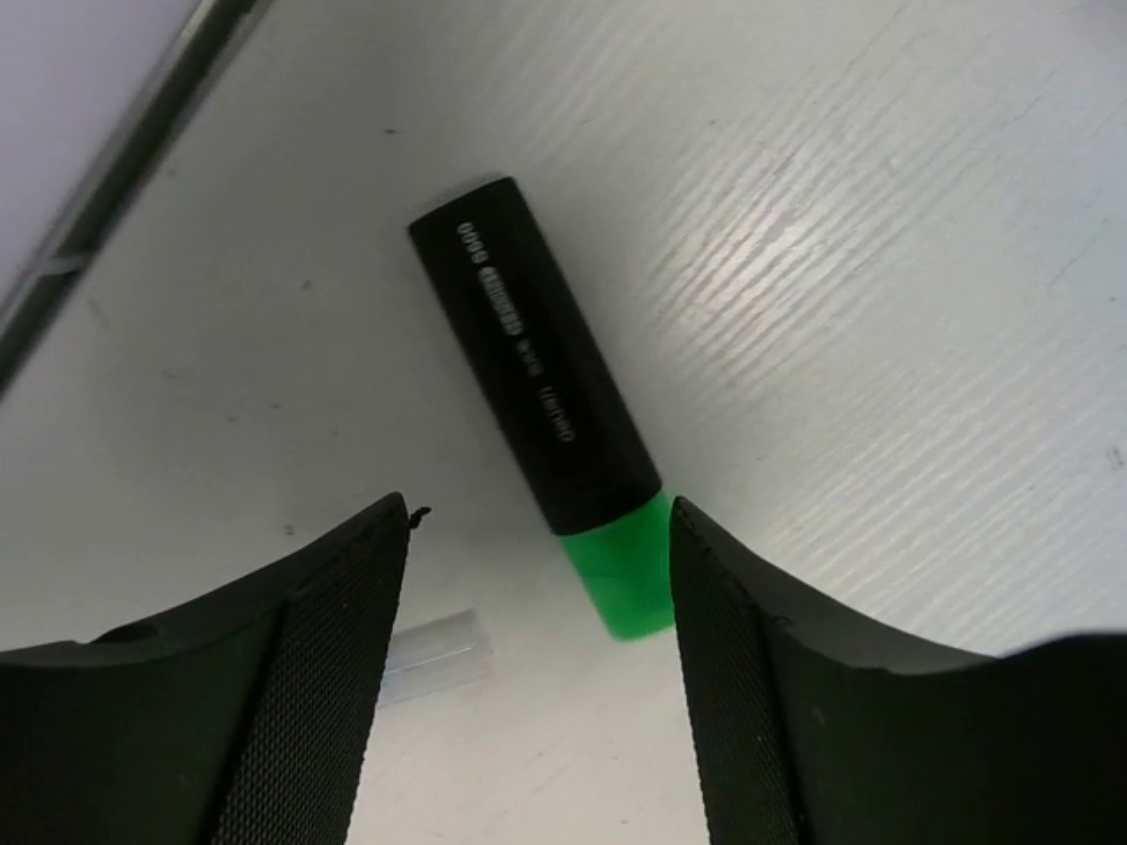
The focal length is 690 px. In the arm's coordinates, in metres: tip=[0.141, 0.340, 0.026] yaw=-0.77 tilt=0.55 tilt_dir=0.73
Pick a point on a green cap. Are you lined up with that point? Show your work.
Green cap: at (620, 558)
Going straight down, the gripper lands at: (534, 509)
Offset right in the image ≈ 0.018 m
Offset up in the image ≈ -0.009 m
Image right, in the arm's axes = (cos(yaw), sin(yaw)) = (cos(-0.77), sin(-0.77)) = (0.718, -0.696)
Image up, in the arm's axes = (-sin(yaw), cos(yaw)) = (0.696, 0.718)
Move = offset right × image right + offset up × image up = 0.018 × (0.718, -0.696) + (-0.009) × (0.696, 0.718) = (0.007, -0.019) m
New position = tip + move = (0.141, 0.340) + (0.007, -0.019) = (0.148, 0.321) m
Length of the move = √(0.007² + (-0.019)²) = 0.02025 m
Lined up (within 0.02 m)? 0.02025 ≥ 0.02, so no
